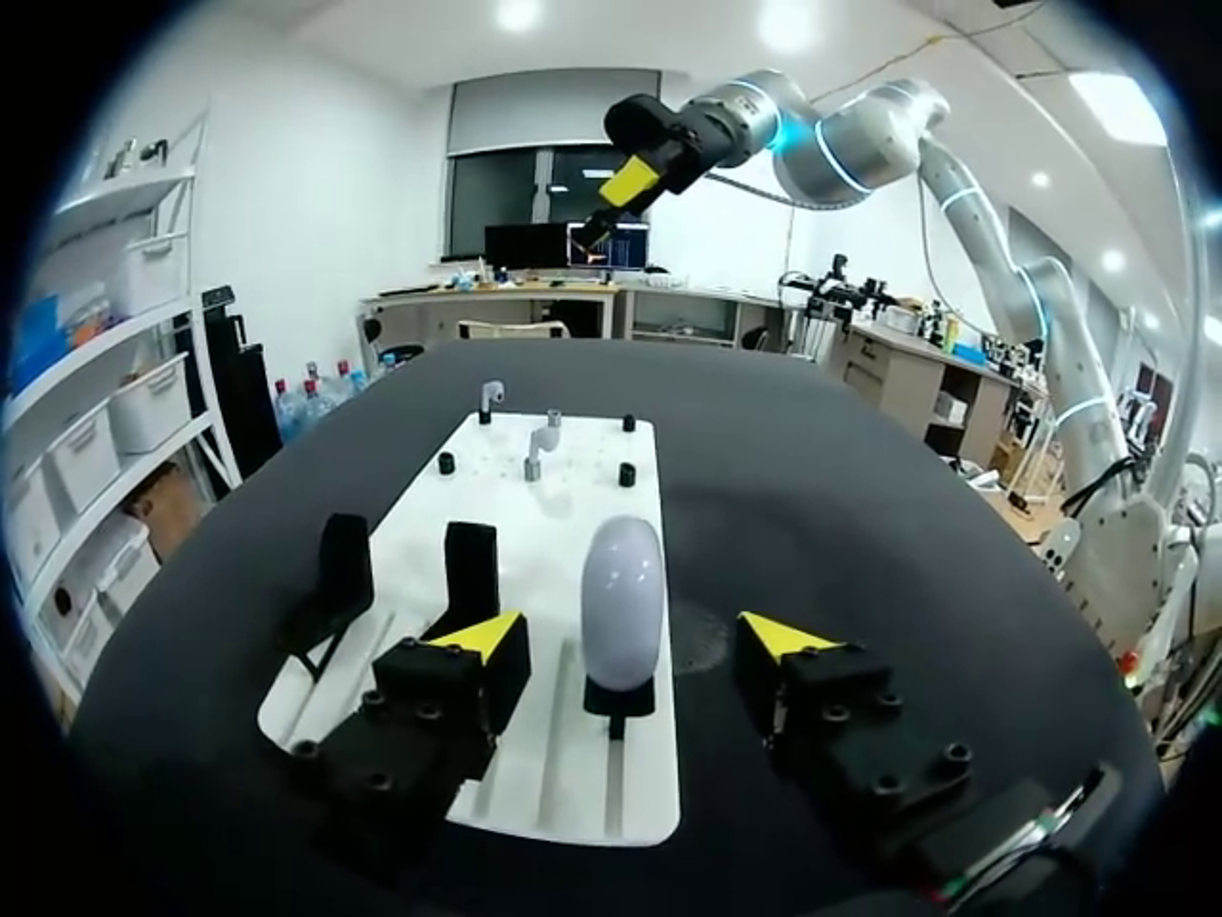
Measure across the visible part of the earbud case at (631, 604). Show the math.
Real size ≈ 2.2 cm
Endpoints: (581, 604), (663, 604)
Size in the image = 663 − 581 = 82 px
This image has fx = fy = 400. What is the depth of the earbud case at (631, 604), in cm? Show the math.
Depth = focal length × real size / size in the image = 400 × 2.2 / 82 = 10.7 cm
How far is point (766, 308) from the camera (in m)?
2.418
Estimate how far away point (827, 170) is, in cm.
29.8
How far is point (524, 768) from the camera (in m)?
0.098
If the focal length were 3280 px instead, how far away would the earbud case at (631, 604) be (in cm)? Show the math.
Depth = focal length × real size / size in the image = 3280 × 2.2 / 82 = 88.0 cm
